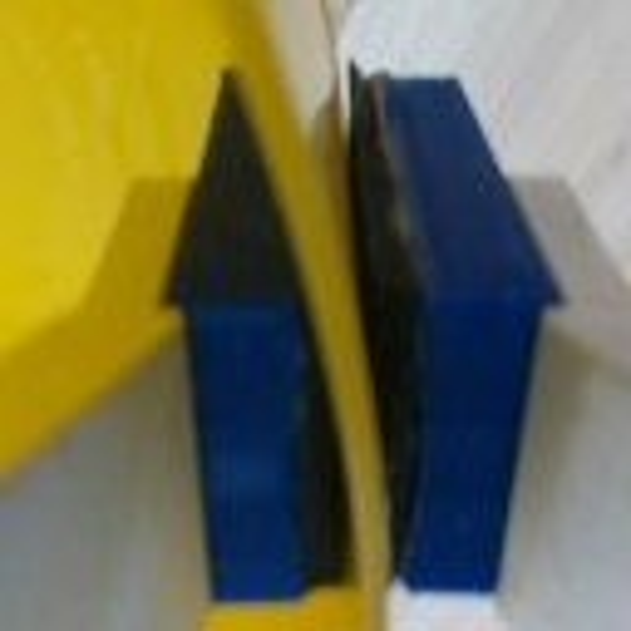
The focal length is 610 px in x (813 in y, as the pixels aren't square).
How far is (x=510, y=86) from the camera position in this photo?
0.709ft

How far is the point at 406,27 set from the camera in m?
0.208

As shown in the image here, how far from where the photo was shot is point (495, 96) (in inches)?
8.57

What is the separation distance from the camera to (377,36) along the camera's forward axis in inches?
8.23

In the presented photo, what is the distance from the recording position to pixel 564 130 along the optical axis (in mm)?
223

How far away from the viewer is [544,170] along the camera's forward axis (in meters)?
0.229

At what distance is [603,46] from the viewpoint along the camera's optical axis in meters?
0.211

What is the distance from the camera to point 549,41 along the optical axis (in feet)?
0.688

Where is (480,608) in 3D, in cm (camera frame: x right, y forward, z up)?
(8.6, 32.1, -11.5)

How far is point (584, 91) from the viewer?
0.217m
